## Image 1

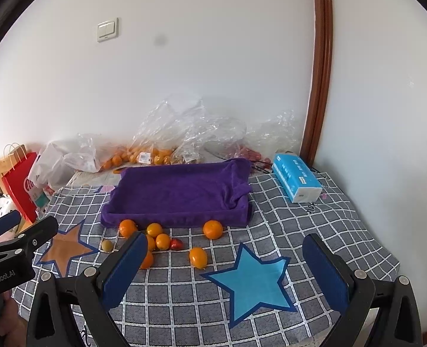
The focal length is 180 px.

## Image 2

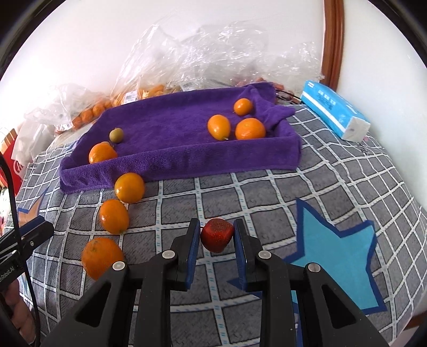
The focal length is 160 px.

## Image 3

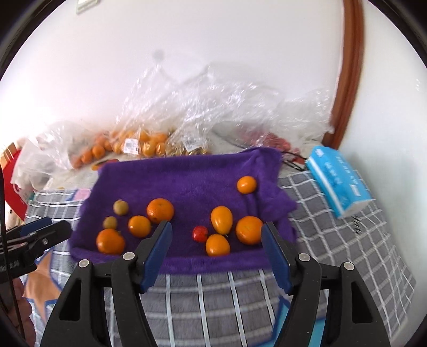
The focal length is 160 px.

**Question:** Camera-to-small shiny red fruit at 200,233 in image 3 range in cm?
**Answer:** 21.7 centimeters

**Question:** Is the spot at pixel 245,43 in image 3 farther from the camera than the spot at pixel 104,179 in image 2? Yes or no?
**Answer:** yes

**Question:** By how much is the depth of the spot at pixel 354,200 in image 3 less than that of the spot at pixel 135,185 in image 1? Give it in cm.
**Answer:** 29.1 centimeters

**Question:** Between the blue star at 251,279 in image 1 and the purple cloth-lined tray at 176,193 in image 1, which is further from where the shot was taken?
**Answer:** the purple cloth-lined tray

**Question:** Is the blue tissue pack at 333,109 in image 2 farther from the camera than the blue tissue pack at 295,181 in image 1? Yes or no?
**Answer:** no

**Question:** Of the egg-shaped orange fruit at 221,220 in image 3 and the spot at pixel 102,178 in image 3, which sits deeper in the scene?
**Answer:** the spot at pixel 102,178 in image 3

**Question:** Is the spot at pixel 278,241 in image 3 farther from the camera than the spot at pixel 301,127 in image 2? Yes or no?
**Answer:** no

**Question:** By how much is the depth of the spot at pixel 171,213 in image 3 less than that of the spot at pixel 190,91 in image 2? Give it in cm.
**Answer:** 6.1 centimeters

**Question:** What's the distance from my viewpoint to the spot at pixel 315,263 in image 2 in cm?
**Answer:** 6.7 centimeters

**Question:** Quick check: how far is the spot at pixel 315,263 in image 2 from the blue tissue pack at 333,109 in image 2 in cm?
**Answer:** 29.4 centimeters

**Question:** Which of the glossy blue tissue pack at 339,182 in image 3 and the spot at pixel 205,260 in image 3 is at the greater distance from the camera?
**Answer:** the glossy blue tissue pack at 339,182 in image 3

